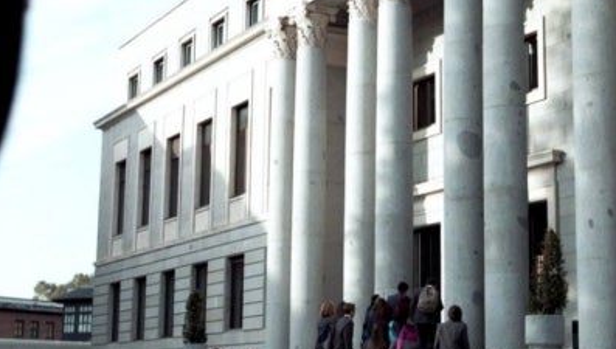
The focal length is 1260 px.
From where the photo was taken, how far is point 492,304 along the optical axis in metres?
23.7

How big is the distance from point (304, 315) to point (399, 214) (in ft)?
13.7

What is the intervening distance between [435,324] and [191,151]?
21569mm

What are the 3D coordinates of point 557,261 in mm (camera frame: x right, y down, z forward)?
(4231, 1471, 21389)

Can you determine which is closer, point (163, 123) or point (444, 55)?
point (444, 55)

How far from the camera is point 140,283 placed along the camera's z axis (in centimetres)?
4535

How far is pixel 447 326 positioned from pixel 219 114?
2247 centimetres

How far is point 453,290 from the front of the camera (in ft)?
81.4

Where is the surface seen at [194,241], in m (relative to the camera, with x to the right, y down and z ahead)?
(-3.67, 2.16, 40.91)

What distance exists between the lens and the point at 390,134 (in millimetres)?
27865

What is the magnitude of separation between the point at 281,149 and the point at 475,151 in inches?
337

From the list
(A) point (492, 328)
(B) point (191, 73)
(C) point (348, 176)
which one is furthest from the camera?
(B) point (191, 73)

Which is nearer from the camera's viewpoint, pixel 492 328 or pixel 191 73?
pixel 492 328

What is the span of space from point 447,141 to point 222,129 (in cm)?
1532

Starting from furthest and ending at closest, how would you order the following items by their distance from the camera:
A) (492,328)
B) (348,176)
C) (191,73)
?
(191,73), (348,176), (492,328)

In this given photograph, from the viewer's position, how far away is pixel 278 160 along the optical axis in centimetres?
3315

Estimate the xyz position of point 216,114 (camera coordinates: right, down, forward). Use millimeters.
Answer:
(-2953, -1953, 40659)

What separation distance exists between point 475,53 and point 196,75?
59.3 ft

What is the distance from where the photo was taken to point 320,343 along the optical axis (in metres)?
22.6

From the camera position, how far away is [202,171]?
137 ft

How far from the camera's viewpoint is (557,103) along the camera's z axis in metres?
26.6

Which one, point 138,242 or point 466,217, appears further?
point 138,242

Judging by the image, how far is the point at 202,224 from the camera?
133 ft
